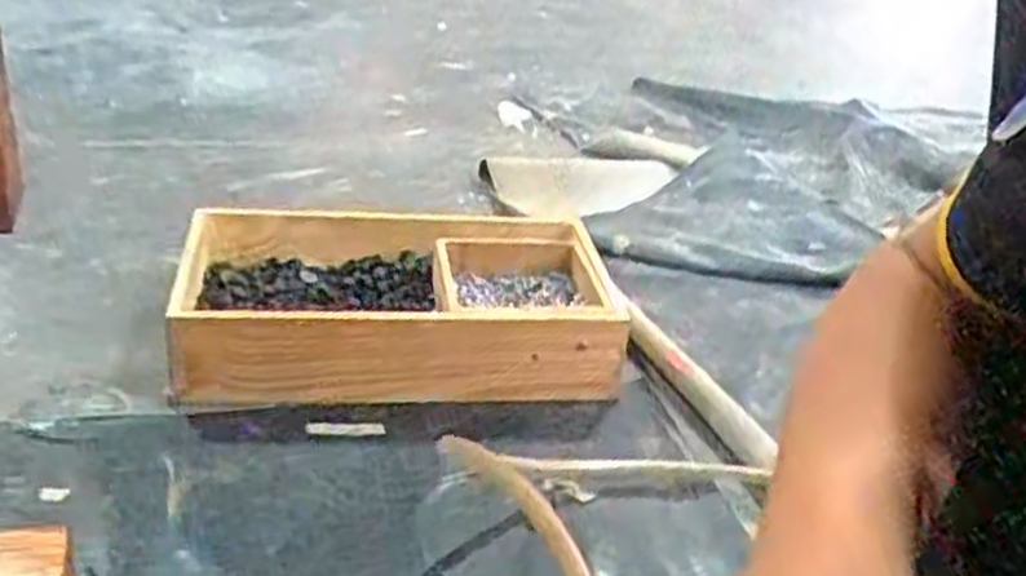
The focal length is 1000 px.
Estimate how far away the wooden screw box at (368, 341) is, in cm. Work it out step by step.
Opposite edges: (164, 315), (627, 315)
Actual size ≈ 40.9 cm
Size in the image = 627 − 164 = 463 px
Distance from the camera = focal length × actual size ÷ size in the image = 1000 × 40.9 ÷ 463 = 88.3 cm
